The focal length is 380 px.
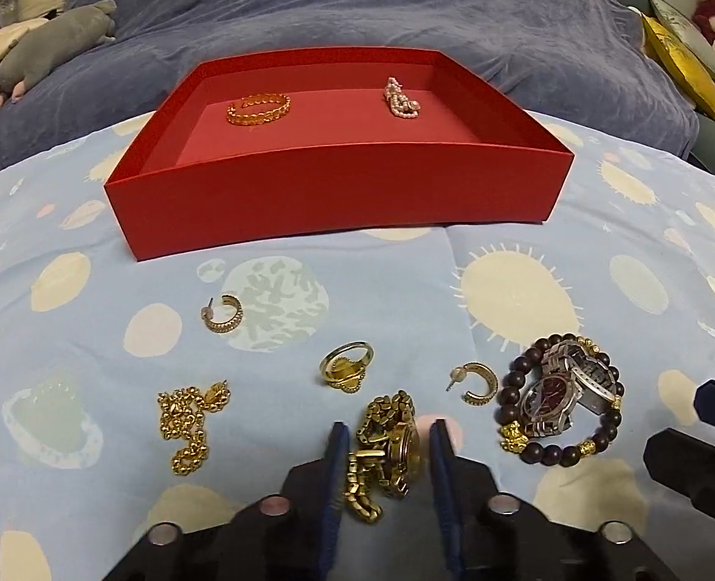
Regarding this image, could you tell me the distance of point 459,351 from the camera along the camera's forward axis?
5.87 inches

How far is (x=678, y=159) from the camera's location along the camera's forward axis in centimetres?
37.4

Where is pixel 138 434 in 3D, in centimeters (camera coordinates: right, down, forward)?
(-8.5, 5.1, 11.8)

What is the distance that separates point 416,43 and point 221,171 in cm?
71.1

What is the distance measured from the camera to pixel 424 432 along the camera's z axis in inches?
4.86

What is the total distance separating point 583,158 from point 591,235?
0.140 metres

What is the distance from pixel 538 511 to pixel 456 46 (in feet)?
2.805

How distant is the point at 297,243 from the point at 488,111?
18.7 centimetres

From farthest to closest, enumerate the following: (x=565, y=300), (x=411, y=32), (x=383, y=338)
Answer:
1. (x=411, y=32)
2. (x=565, y=300)
3. (x=383, y=338)

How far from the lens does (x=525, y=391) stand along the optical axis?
13.6 cm

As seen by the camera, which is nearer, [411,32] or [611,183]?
[611,183]

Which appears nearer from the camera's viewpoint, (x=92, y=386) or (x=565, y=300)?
(x=92, y=386)

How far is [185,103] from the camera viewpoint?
264mm

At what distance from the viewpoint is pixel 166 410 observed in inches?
4.94

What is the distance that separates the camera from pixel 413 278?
0.575 feet

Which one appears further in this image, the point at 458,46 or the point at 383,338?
the point at 458,46

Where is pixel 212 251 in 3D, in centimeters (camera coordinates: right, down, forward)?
(-7.4, -2.1, 18.2)

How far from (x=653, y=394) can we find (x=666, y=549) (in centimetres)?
7.7

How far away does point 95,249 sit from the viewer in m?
0.186

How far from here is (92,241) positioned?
190 millimetres

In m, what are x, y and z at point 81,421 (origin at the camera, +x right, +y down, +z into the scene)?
(-0.117, 0.048, 0.118)

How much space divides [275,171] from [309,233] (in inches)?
1.64

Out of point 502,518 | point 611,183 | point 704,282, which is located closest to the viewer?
point 502,518
